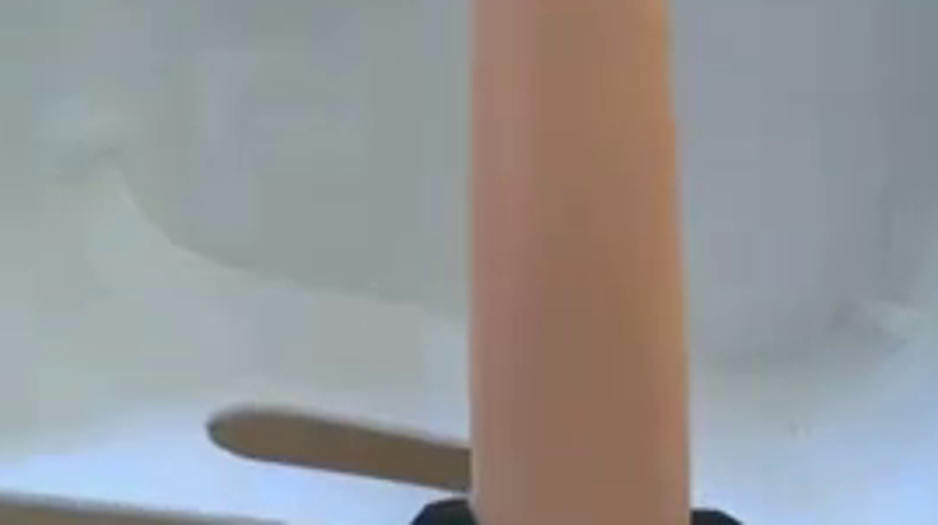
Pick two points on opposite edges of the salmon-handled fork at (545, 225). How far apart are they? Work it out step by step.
Actual size: about 1.8 cm
Endpoints: (470, 225), (680, 225)
Size in the image = 680 - 470 = 210 px
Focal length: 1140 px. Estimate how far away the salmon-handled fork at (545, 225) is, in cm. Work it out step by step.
Distance = focal length * actual size / size in the image = 1140 * 1.8 / 210 = 9.8 cm
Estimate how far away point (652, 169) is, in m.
0.09
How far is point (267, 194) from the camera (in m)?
0.17
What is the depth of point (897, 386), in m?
0.18
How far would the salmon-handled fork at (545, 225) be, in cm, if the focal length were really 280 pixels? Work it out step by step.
Distance = focal length * actual size / size in the image = 280 * 1.8 / 210 = 2.4 cm
